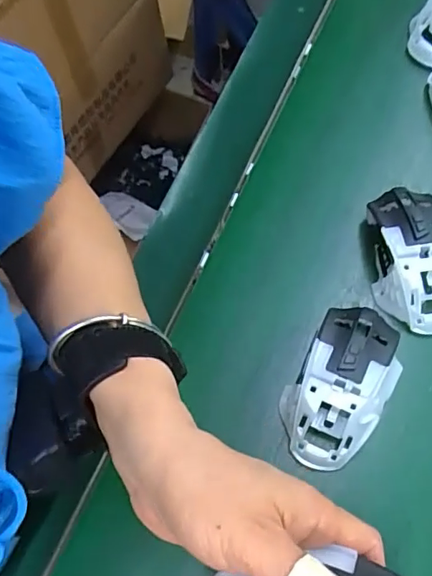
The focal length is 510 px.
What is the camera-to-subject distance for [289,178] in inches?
17.60

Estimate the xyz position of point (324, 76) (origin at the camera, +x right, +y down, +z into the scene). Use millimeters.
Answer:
(100, -185, 477)

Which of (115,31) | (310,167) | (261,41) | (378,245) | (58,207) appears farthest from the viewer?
(115,31)

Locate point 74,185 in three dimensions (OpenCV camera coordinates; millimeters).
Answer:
(-81, -58, 324)

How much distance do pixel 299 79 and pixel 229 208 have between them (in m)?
0.147

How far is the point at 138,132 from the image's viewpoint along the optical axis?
1397 mm

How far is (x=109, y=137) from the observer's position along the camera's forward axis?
115.3 centimetres

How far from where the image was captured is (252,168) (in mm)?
446

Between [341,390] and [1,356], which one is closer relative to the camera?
[1,356]

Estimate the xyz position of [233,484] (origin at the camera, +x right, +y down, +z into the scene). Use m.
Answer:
(0.008, 0.083, 0.204)

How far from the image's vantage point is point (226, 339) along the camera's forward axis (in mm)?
376

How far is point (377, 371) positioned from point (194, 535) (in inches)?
6.91

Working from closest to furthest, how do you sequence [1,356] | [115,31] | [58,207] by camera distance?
[1,356]
[58,207]
[115,31]

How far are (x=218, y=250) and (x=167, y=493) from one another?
243 millimetres

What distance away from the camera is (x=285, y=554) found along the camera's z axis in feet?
0.614

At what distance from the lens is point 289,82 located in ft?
1.557

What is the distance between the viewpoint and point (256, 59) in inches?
18.91

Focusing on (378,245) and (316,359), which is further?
(378,245)

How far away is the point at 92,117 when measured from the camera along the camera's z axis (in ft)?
3.516

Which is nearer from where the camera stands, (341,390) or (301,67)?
(341,390)

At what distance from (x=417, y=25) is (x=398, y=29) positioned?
1.8 centimetres

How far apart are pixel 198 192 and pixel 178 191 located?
0.055ft

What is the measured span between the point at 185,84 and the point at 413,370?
41.11 inches
